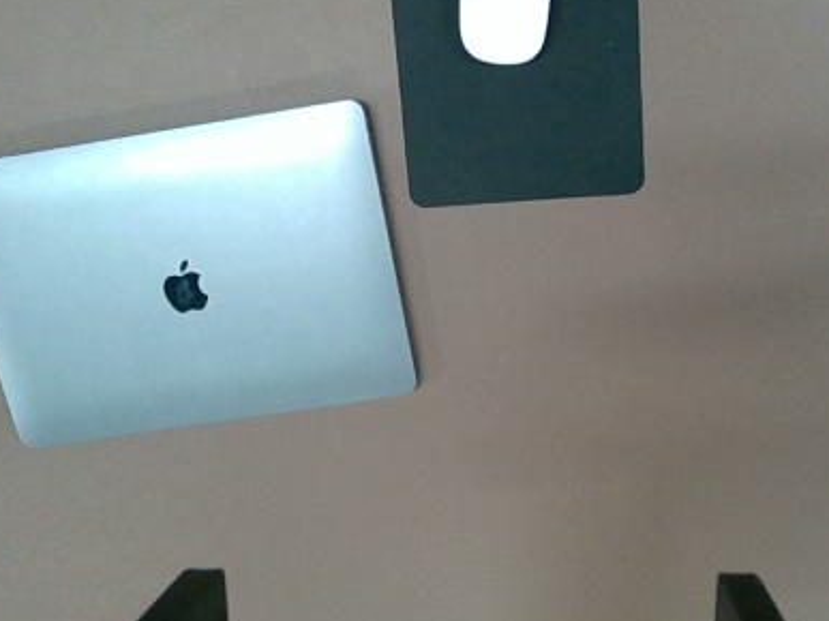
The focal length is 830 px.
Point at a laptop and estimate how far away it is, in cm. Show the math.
Position in the image: (200, 273)
Opposite edges: (152, 134), (200, 421)
Size in pixels = √((200 - 152)² + (421 - 134)²) = 291 px
Real size ≈ 21.1 cm
Depth = focal length · real size / size in pixels = 830 · 21.1 / 291 = 60.2 cm
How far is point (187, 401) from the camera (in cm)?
61.4
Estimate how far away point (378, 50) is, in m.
0.56
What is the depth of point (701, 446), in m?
0.63
